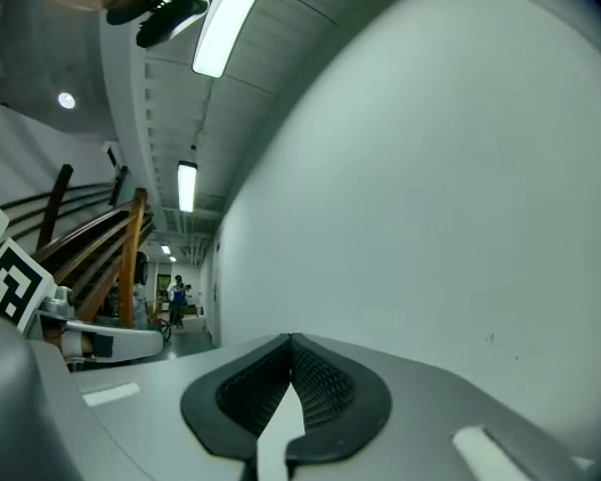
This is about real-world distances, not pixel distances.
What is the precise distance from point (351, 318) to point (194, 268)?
4.748 m

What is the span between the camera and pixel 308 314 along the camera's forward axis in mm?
615

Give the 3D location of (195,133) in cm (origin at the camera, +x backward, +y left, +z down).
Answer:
(-141.2, 103.5, -108.8)

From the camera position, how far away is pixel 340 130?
0.580m

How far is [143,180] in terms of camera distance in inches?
64.13

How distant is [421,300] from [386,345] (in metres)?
0.144

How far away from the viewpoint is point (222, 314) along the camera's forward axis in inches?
78.83

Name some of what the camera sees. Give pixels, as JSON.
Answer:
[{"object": "lit corridor", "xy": [179, 287]}]

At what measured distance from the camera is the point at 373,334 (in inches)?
15.24

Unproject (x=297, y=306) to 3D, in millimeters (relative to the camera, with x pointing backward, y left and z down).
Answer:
(-686, 13, 274)

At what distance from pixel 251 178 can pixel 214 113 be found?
2.249ft

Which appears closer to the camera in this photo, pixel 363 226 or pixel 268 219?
pixel 363 226

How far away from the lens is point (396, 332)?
34.1 centimetres

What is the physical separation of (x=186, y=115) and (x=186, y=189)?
0.869 metres

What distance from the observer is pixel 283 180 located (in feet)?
3.057

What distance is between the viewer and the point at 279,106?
3.793 ft

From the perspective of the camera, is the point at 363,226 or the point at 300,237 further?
the point at 300,237

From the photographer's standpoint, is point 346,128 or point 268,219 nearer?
point 346,128
